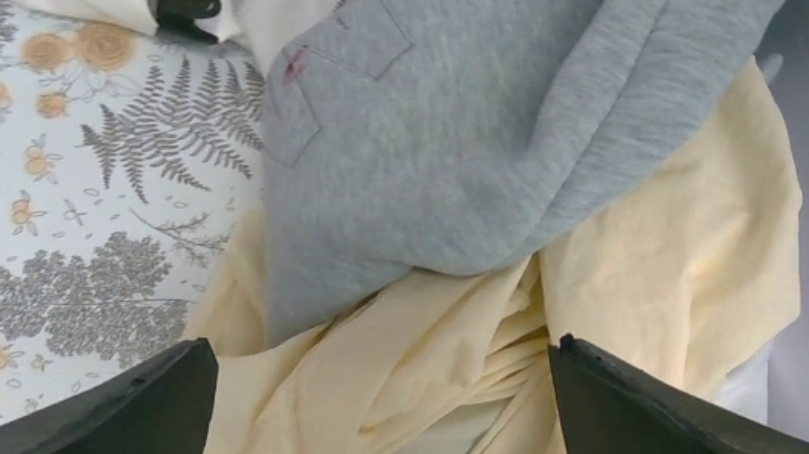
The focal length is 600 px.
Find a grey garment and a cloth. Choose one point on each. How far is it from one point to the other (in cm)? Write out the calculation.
Grey garment: pixel (481, 101), depth ≈ 25.8 cm
Cloth: pixel (679, 278), depth ≈ 22.0 cm
Offset in the image plane ≈ 10.2 cm
Depth offset = 25.8 − 22.0 = 3.8 cm
Distance = √(offset in the image plane² + depth offset²) = √(10.2² + 3.8²) = 10.9 cm
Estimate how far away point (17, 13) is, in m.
0.412
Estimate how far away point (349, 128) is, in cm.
26.4
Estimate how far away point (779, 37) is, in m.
0.370
